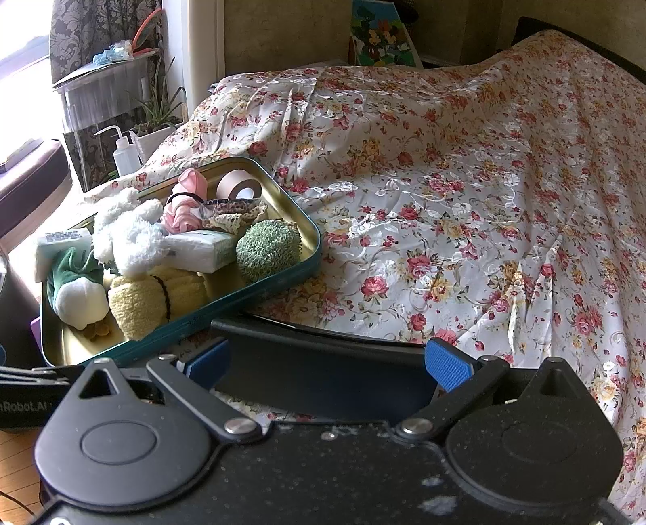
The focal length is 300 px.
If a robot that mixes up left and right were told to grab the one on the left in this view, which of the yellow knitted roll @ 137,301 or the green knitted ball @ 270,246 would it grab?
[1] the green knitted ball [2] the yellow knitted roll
1
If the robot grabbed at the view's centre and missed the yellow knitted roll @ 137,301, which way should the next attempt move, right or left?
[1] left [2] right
1
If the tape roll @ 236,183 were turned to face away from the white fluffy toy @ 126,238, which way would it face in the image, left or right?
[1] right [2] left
1
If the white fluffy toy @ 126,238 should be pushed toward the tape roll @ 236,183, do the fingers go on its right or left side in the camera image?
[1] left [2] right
1
